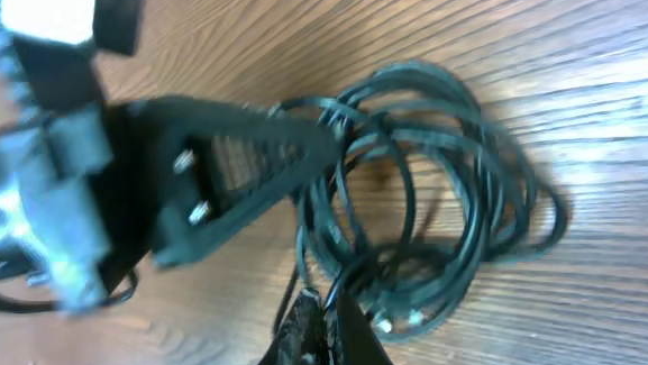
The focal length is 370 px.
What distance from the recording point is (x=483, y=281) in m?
0.174

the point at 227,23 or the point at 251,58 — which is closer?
the point at 251,58

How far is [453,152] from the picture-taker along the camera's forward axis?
6.68 inches

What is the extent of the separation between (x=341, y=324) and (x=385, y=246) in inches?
4.98

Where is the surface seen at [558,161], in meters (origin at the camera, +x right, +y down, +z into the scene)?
(0.102, -0.009, 0.154)

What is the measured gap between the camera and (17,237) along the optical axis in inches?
5.28

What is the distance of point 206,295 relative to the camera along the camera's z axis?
0.328m

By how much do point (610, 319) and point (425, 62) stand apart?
14.4 cm

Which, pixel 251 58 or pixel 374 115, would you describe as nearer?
pixel 374 115

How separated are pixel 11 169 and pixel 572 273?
8.76 inches

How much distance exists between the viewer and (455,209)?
0.183m

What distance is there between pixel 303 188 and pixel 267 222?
10.5 cm

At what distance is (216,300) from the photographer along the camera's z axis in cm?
31.8

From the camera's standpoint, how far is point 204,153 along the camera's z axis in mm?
149

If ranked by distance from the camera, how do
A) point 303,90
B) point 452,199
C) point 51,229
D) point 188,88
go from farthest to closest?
1. point 188,88
2. point 303,90
3. point 452,199
4. point 51,229

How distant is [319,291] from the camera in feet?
0.781

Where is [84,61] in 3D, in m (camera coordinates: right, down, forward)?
(-0.095, -0.048, 0.145)
